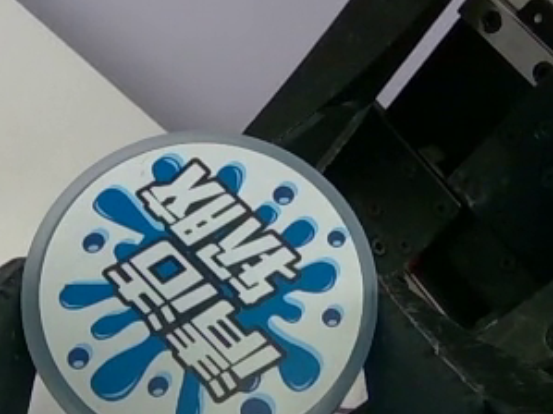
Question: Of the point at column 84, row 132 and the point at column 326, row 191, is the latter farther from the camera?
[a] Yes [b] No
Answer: [b]

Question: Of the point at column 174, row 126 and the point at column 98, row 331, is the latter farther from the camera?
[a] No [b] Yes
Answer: [a]

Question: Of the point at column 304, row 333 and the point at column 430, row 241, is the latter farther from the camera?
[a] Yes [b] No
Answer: [a]

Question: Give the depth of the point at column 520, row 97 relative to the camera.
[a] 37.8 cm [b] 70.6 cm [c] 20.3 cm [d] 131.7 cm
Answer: [c]

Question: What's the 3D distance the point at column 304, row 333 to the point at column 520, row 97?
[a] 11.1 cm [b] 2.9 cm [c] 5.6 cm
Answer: [a]

